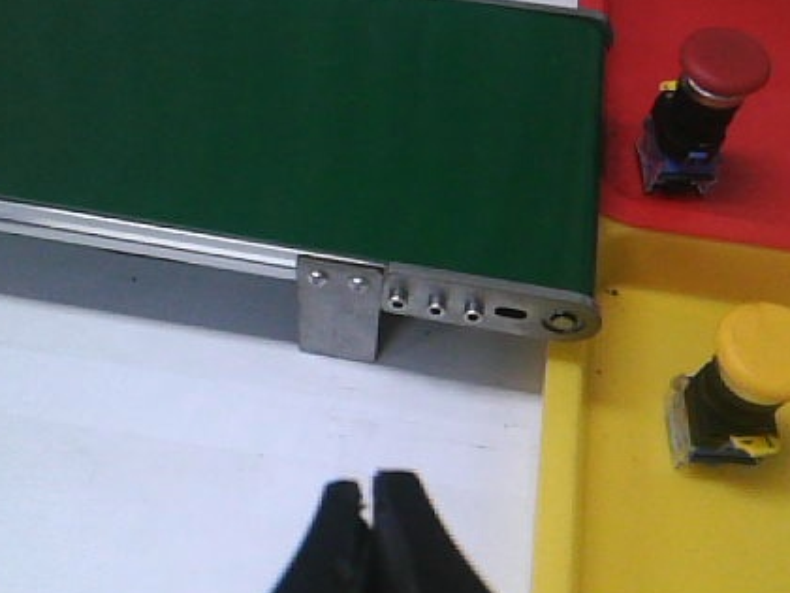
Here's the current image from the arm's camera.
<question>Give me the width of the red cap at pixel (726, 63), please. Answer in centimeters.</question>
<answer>4</answer>
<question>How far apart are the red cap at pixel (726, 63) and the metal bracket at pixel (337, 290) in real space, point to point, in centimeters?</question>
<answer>19</answer>
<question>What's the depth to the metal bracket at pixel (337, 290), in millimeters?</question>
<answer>355</answer>
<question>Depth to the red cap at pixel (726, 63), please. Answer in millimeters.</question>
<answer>391</answer>
